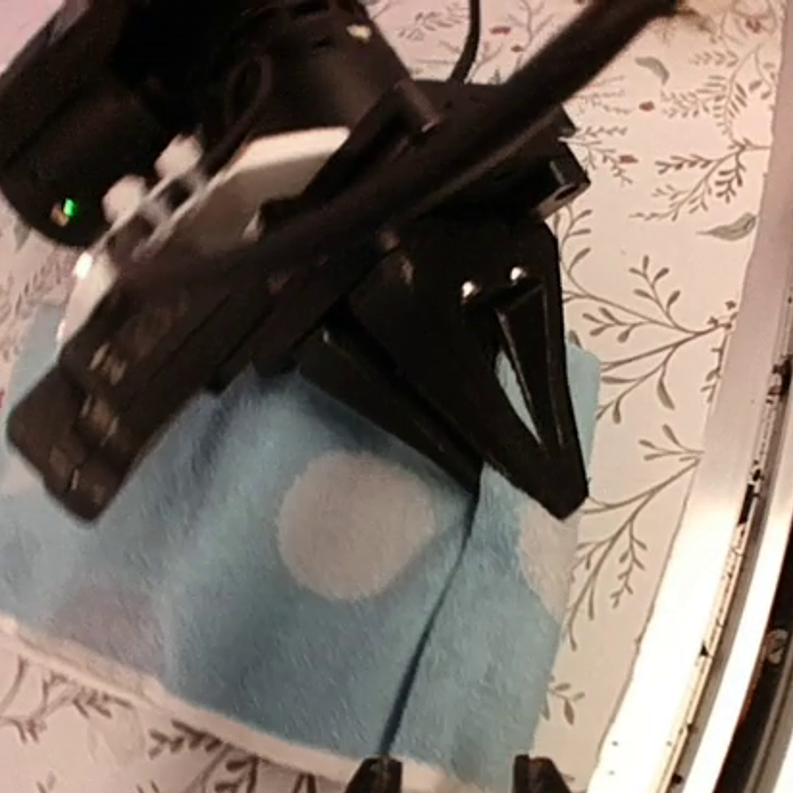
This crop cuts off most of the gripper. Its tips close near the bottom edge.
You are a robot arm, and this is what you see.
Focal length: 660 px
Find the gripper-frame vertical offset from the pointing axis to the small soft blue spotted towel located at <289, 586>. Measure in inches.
0.9 inches down
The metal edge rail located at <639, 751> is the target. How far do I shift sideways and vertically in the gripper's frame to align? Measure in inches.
1.9 inches right, then 2.0 inches down
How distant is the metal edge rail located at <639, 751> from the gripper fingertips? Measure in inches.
3.3 inches
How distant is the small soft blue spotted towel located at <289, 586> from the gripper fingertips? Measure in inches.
3.8 inches
